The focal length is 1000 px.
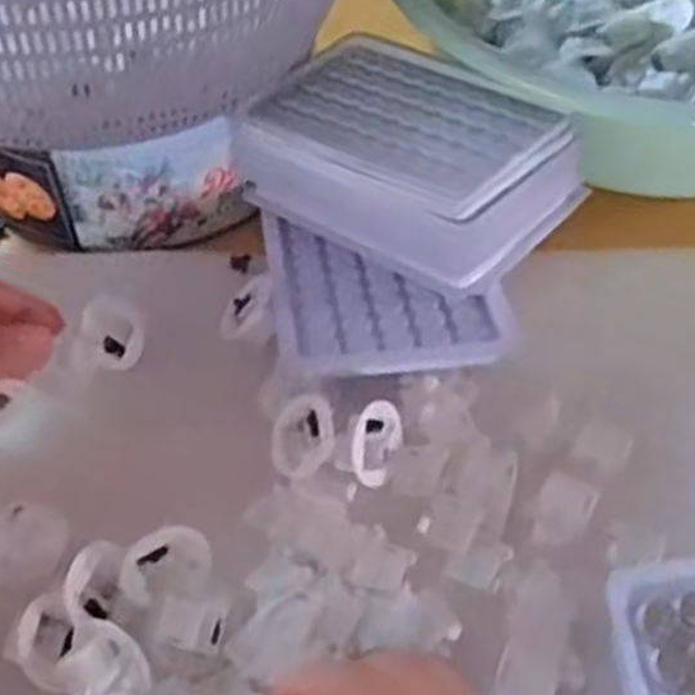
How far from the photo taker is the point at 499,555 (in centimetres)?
37.5

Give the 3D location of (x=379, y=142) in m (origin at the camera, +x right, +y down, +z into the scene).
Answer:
(0.013, -0.086, 0.414)

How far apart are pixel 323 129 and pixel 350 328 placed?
3.41 inches

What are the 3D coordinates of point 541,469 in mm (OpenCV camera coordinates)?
(77, 48, 398)

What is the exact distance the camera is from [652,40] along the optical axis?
49.1 cm

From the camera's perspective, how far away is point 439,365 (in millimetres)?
410

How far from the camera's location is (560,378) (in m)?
0.422

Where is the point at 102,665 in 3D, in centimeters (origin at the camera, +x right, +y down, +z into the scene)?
(-8.0, 10.3, 33.4)

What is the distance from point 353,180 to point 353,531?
140mm

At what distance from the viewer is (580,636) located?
0.355 m

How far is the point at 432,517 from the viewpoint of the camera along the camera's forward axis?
1.264ft

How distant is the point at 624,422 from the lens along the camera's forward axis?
40.9 cm

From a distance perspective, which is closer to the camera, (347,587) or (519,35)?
(347,587)

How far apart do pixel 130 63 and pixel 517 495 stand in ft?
0.717

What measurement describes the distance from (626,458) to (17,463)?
0.797 ft

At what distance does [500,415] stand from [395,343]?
5.3 cm

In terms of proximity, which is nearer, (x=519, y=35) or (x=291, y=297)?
(x=291, y=297)

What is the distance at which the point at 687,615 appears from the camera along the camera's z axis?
0.336m

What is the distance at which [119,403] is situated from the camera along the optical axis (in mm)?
419

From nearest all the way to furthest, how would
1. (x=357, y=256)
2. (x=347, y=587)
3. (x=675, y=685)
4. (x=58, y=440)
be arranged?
(x=675, y=685) < (x=347, y=587) < (x=58, y=440) < (x=357, y=256)

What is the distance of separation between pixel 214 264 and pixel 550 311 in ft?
0.513

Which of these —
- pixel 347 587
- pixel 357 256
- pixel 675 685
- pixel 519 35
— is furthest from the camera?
pixel 519 35

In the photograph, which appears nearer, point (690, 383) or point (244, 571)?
point (244, 571)
